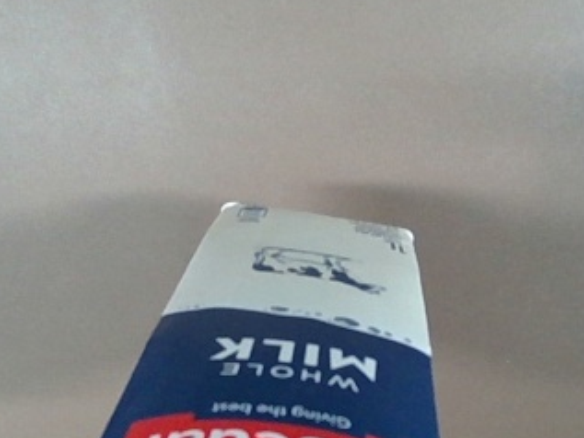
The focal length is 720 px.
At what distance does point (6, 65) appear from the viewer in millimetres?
373

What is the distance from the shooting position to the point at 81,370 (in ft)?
1.32

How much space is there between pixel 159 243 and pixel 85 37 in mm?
109

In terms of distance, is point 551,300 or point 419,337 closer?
point 419,337

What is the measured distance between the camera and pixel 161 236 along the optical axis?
0.39 metres

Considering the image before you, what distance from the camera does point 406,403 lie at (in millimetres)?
140

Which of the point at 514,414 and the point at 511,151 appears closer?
the point at 511,151

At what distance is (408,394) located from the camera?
0.471 ft

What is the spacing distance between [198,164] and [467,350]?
0.18m

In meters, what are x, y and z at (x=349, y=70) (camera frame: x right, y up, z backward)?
(0.029, 0.073, -0.369)

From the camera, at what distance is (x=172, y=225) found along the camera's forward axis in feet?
1.26

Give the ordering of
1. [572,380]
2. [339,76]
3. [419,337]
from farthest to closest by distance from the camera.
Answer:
[572,380], [339,76], [419,337]

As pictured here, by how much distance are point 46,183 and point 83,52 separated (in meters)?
0.07

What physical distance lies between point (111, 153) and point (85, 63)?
45 millimetres

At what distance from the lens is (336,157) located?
0.38 m

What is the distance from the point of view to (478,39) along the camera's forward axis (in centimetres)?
36.5

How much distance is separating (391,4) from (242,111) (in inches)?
3.54

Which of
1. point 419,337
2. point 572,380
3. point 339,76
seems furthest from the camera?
point 572,380

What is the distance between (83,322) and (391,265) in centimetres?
24.7

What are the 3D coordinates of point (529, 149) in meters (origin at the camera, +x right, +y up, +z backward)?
(0.123, 0.035, -0.373)

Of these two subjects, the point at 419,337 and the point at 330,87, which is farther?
the point at 330,87

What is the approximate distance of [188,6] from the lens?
366 mm

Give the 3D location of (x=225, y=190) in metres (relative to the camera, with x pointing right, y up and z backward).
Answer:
(-0.034, 0.014, -0.381)
